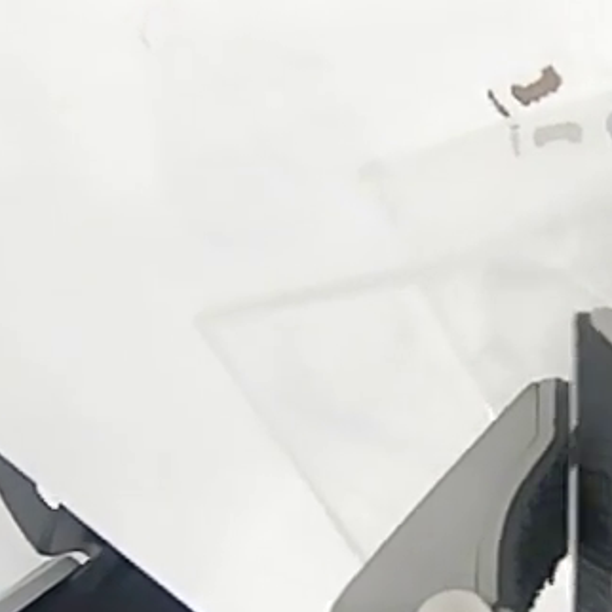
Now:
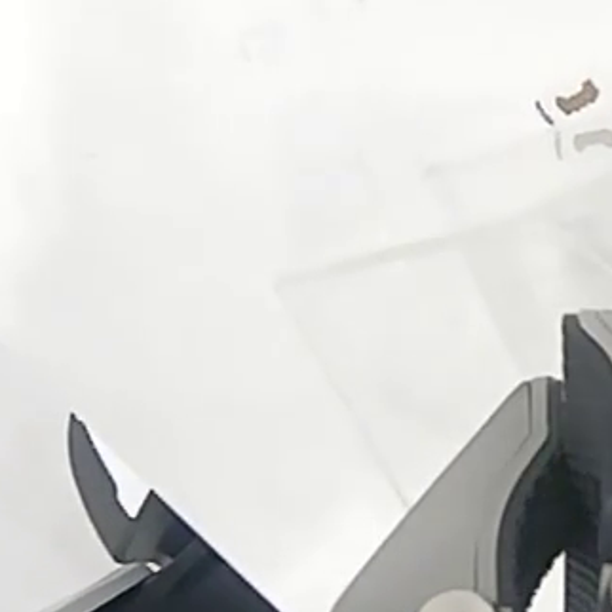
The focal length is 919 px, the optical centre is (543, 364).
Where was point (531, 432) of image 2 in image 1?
moved
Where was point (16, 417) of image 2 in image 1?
out of view
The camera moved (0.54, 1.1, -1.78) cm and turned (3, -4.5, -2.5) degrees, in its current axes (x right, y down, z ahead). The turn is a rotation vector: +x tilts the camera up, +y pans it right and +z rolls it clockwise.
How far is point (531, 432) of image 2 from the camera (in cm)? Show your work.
In image 1: it moved, so can't triangulate
Depth by eye ~ 11.5 cm
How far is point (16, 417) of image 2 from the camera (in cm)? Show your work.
In image 1: out of view, so can't triangulate
Depth by eye ~ 174.4 cm
